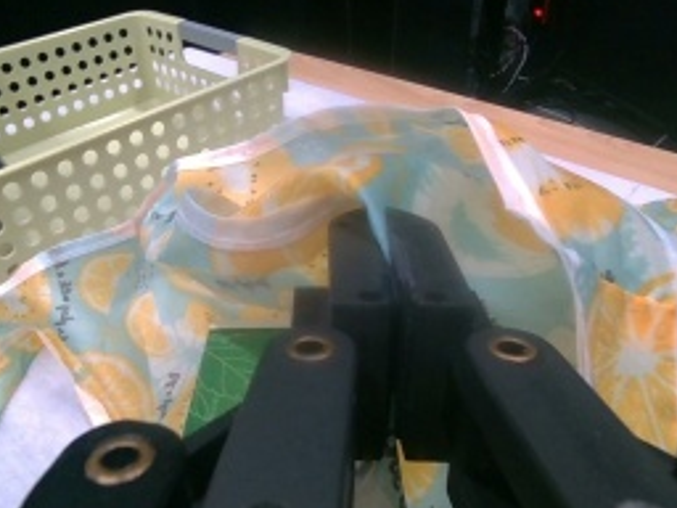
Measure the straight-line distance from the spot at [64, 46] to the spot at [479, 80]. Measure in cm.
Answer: 164
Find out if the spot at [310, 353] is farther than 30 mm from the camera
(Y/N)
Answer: Y.
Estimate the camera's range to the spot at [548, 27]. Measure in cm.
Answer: 192
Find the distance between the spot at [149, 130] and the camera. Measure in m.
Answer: 0.34
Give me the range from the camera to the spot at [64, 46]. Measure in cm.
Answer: 48
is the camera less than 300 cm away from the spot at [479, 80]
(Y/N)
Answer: Y.
